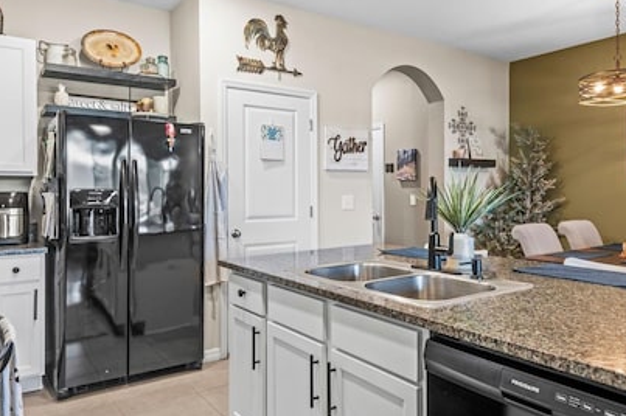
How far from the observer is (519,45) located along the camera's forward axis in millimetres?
5127

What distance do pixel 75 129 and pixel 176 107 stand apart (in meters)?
1.13

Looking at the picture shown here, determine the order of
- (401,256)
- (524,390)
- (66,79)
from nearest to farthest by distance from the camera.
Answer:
(524,390) < (401,256) < (66,79)

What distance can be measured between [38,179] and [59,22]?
1.18m

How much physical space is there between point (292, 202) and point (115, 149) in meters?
1.48

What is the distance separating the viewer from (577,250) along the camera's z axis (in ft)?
13.3

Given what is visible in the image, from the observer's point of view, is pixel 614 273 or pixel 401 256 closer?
pixel 614 273

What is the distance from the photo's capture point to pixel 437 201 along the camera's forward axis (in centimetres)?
211

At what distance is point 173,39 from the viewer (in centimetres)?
412

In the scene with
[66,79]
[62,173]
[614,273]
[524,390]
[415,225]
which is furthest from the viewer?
[415,225]

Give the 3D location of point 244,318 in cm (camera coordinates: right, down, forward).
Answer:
(-32, 52, 234)

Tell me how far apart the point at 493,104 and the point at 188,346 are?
4.22 meters

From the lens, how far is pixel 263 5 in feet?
12.9

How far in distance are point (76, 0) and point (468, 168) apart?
4.04m

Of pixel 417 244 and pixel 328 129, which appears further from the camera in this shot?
pixel 417 244

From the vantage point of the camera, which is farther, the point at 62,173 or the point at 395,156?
the point at 395,156

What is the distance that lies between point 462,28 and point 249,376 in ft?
12.5

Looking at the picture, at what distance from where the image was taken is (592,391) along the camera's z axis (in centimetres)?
105

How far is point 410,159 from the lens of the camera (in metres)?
6.15

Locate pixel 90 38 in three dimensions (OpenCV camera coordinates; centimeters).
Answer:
(-165, -127, 368)

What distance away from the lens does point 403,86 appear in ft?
21.0

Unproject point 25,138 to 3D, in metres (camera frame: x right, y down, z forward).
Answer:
(-1.93, -0.47, 3.35)

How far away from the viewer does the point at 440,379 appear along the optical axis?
4.52 feet
